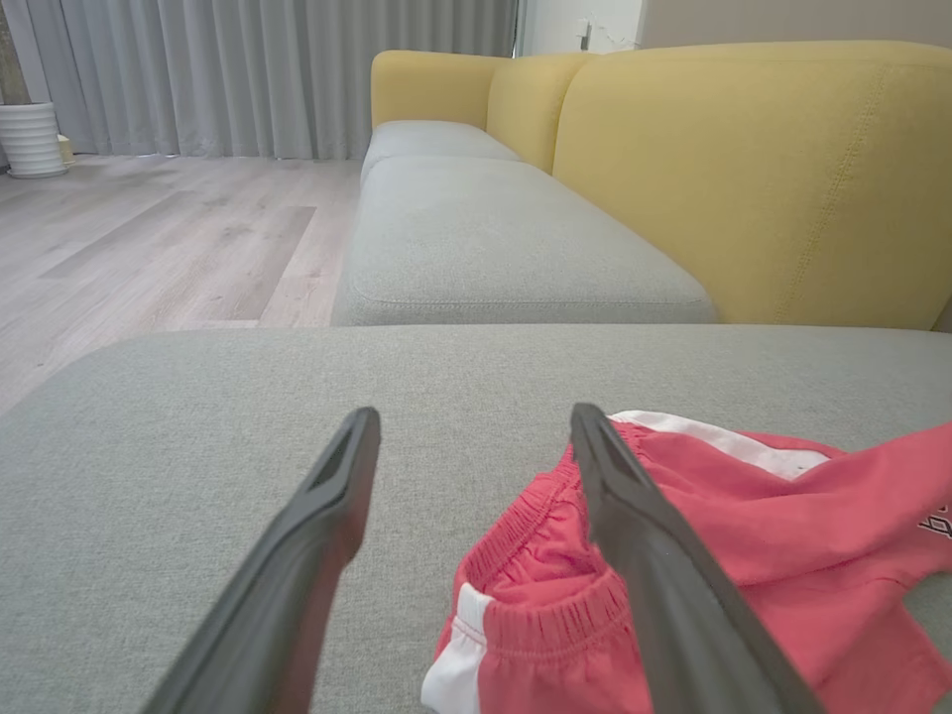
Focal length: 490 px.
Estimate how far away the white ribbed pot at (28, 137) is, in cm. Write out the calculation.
Actual span: about 28.0 cm
Opposite edges: (1, 143), (57, 132)
Span in the image = sqrt((57 - 1)^2 + (143 - 132)^2) = 57 px
Distance = focal length * actual span / span in the image = 490 * 28.0 / 57 = 240.7 cm
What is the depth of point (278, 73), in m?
3.170
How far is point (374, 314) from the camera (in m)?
0.634
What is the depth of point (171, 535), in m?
0.252
